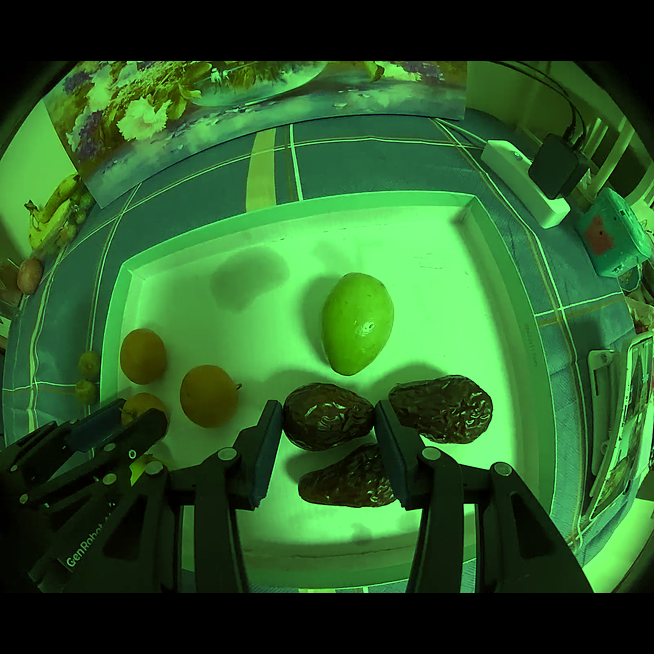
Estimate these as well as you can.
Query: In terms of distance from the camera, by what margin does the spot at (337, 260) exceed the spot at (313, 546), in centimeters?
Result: About 4.6 cm.
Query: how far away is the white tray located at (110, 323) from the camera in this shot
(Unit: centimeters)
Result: About 14.2 cm.
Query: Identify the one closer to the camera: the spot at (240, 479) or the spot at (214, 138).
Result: The spot at (240, 479).
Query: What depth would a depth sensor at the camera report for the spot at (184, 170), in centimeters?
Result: About 22.2 cm.
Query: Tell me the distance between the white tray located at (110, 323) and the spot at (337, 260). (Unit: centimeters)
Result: About 18.2 cm.
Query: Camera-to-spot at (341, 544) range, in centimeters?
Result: About 11.5 cm.
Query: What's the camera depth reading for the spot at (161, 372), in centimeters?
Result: About 14.5 cm.
